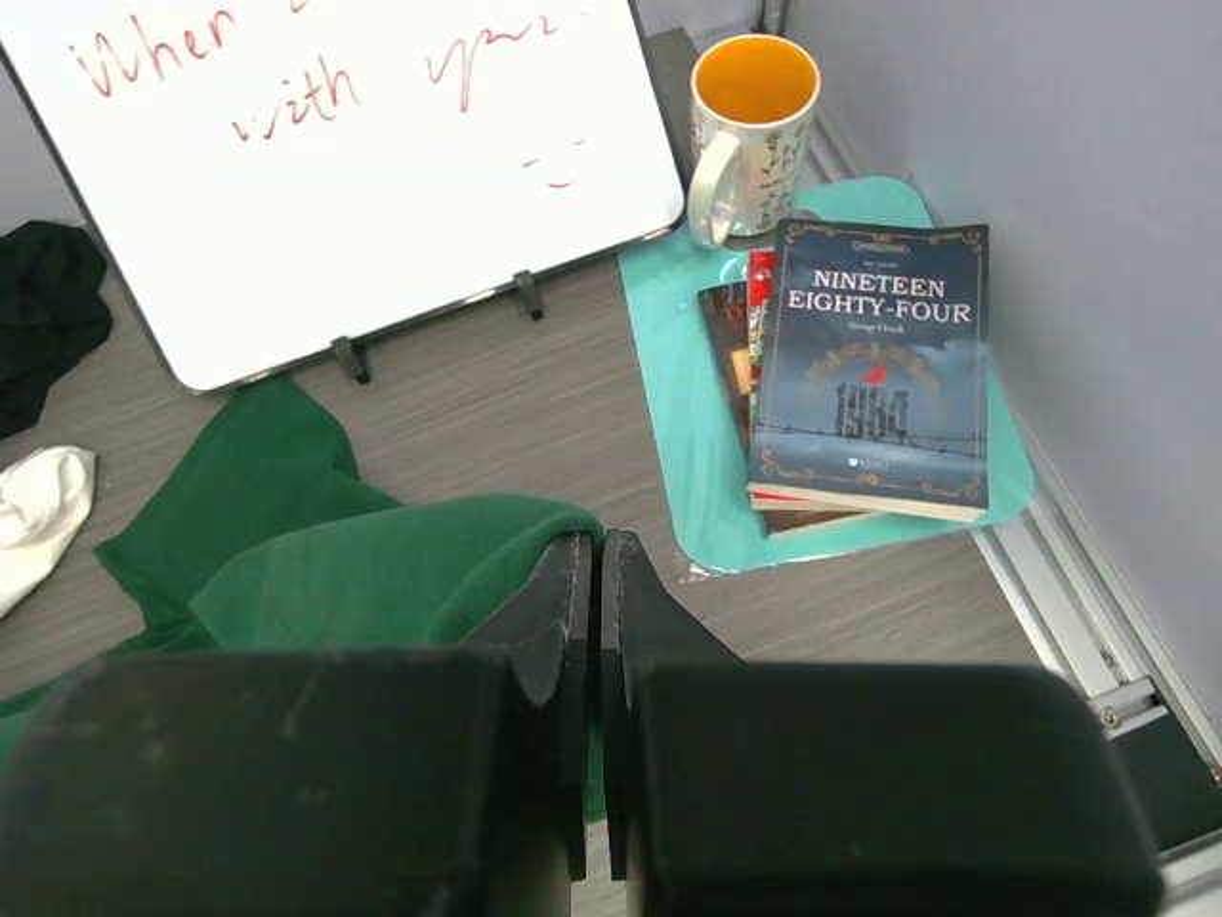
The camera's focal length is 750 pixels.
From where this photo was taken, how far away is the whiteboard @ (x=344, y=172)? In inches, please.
21.0
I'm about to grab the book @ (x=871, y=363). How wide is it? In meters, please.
0.150
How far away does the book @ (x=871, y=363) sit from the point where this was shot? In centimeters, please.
49.6
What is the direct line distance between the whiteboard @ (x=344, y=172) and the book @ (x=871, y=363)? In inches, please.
15.5
